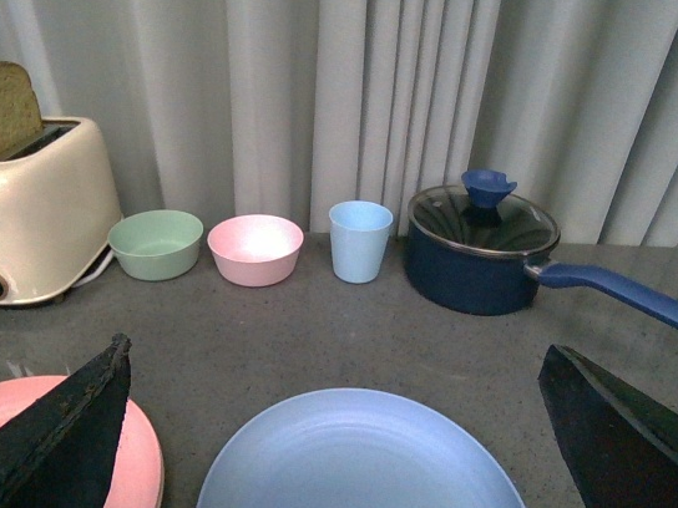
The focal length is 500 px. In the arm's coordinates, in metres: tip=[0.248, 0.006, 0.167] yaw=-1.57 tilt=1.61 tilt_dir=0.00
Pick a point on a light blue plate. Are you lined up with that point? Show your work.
Light blue plate: pixel (335, 465)
Spot straight below the gripper: below the picture
Error right in the picture ≈ 0.020 m
Error up in the picture ≈ 0.183 m
Picture right, in the arm's axes = (cos(yaw), sin(yaw)) = (cos(-1.57), sin(-1.57)) = (0.001, -1.000)
Picture up, in the arm's axes = (-sin(yaw), cos(yaw)) = (1.000, 0.001)
Move = error right * picture right + error up * picture up = 0.020 * (0.001, -1.000) + 0.183 * (1.000, 0.001) = (0.183, -0.020) m
Goal = tip + move = (0.248, 0.006) + (0.183, -0.020) = (0.431, -0.014) m
Distance to move = sqrt(0.183^2 + (-0.020)^2) = 0.184 m
Lined up (within 0.02 m)? 0.184 >= 0.02, so no
